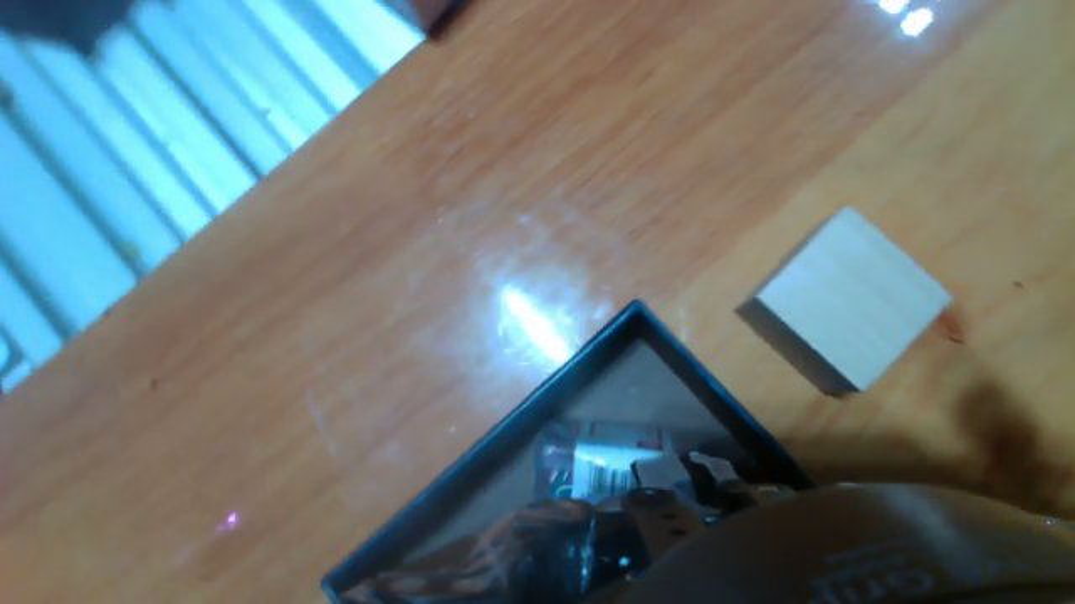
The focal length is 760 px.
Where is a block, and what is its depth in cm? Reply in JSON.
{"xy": [845, 304], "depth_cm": 27.7}
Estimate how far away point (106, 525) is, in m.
0.34
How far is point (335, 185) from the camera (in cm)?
34.8
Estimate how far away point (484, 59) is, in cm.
34.9
